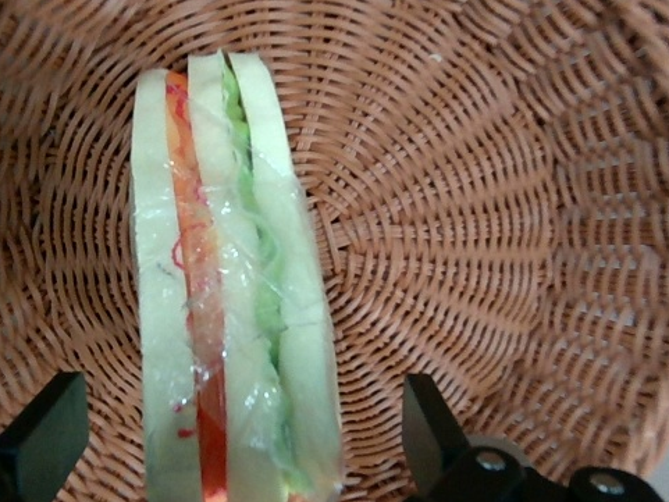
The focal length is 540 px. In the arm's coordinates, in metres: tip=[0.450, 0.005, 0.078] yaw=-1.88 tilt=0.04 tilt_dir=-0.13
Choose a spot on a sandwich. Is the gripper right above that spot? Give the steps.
Sandwich: pixel (231, 330)
Spot straight below the gripper: (248, 382)
Gap right in the picture ≈ -0.002 m
Gap up in the picture ≈ 0.026 m
Picture right, in the arm's axes = (cos(yaw), sin(yaw)) = (cos(-1.88), sin(-1.88)) = (-0.304, -0.953)
Picture up, in the arm's axes = (-sin(yaw), cos(yaw)) = (0.953, -0.304)
Move = gap right × picture right + gap up × picture up = -0.002 × (-0.304, -0.953) + 0.026 × (0.953, -0.304) = (0.025, -0.006) m
New position = tip + move = (0.450, 0.005) + (0.025, -0.006) = (0.475, -0.001) m
Length of the move = √(0.025² + (-0.006)²) = 0.026 m
Lined up (within 0.02 m)? 0.026 ≥ 0.02, so no
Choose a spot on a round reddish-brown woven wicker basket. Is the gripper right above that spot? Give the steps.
Round reddish-brown woven wicker basket: pixel (506, 219)
Spot straight below the gripper: (248, 382)
Gap right in the picture ≈ 0.099 m
Gap up in the picture ≈ 0.040 m
Picture right, in the arm's axes = (cos(yaw), sin(yaw)) = (cos(-1.88), sin(-1.88)) = (-0.304, -0.953)
Picture up, in the arm's axes = (-sin(yaw), cos(yaw)) = (0.953, -0.304)
Move = gap right × picture right + gap up × picture up = 0.099 × (-0.304, -0.953) + 0.040 × (0.953, -0.304) = (0.008, -0.107) m
New position = tip + move = (0.450, 0.005) + (0.008, -0.107) = (0.458, -0.102) m
Length of the move = √(0.008² + (-0.107)²) = 0.107 m
Lined up (within 0.02 m)? 0.107 ≥ 0.02, so no
